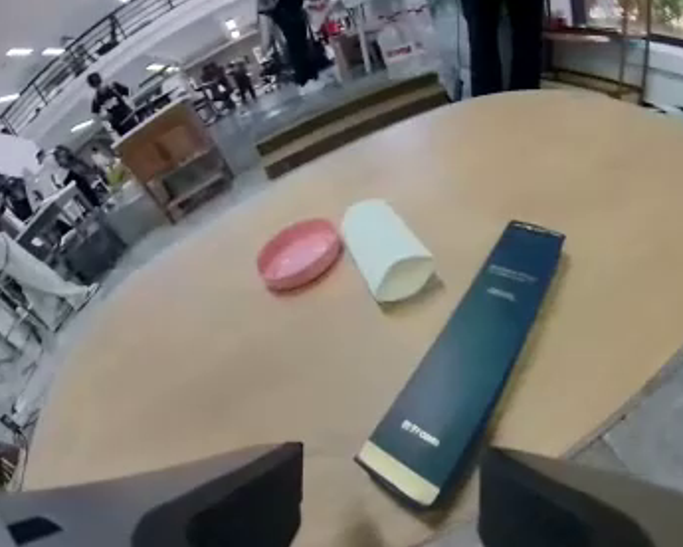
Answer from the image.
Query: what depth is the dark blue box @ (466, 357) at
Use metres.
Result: 0.14 m from the camera.
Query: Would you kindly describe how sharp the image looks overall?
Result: The image is somewhat soft and low in resolution, so small print and background details are hard to make out.
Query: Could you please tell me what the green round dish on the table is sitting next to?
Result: The round dish is actually pink; it's beside a white cup-like object.
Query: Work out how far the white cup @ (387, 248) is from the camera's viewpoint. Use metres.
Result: Roughly 0.20 m.
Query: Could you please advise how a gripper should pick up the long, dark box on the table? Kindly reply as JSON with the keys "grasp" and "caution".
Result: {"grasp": "Close the jaws across the narrow width of the box, near its middle", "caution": "Use gentle force to avoid crushing it and keep it level while lifting"}
